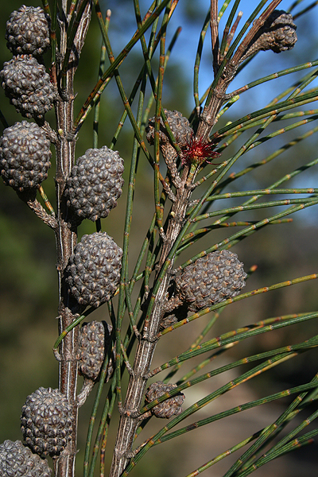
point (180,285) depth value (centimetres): 13.7
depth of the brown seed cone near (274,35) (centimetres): 14.1
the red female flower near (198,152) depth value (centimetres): 13.7
